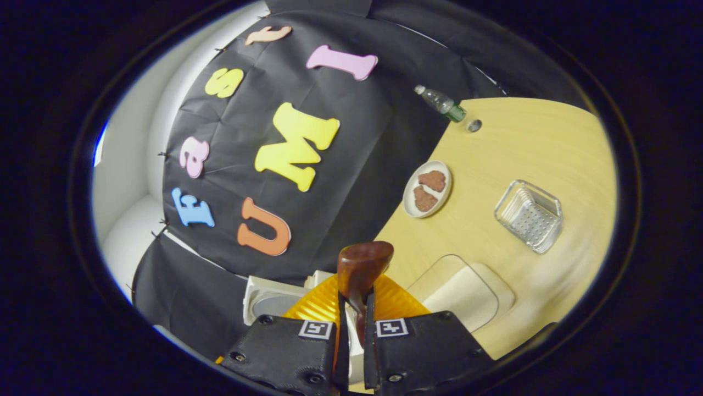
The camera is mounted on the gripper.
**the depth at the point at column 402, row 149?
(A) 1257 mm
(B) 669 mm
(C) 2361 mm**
(B) 669 mm

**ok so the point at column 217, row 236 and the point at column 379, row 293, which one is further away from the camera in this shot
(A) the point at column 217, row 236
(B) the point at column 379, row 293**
(A) the point at column 217, row 236

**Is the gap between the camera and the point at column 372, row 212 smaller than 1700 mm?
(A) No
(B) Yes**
(B) Yes

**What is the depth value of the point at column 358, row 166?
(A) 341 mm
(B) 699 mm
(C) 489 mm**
(B) 699 mm

